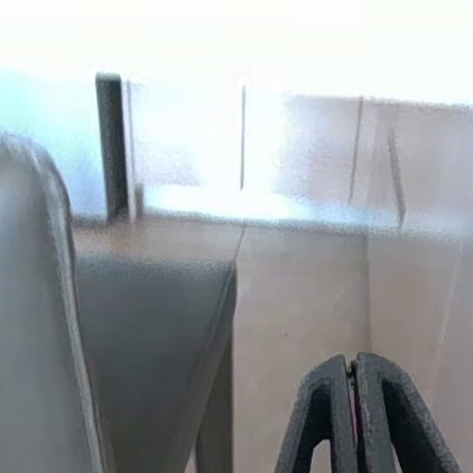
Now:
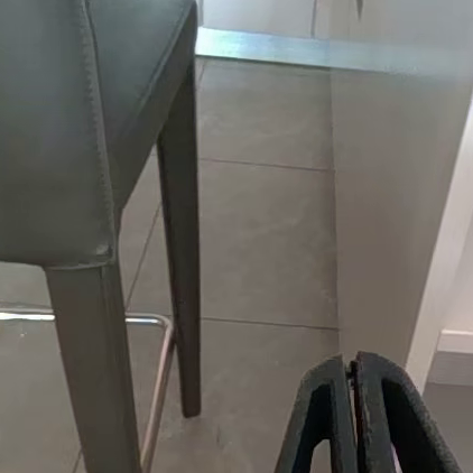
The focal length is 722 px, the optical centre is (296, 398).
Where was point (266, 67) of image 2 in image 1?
[304, 230]
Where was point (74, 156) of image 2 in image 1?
out of view
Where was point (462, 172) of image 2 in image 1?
out of view
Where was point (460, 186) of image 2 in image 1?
out of view
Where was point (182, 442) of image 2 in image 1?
out of view
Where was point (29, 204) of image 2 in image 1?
out of view
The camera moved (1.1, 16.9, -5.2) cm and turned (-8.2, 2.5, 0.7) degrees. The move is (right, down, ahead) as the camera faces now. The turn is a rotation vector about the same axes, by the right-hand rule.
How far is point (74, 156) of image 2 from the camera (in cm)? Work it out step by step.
In image 1: out of view, so can't triangulate
Depth ≈ 37.4 cm
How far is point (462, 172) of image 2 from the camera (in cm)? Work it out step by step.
In image 1: out of view, so can't triangulate
Depth ≈ 42.3 cm
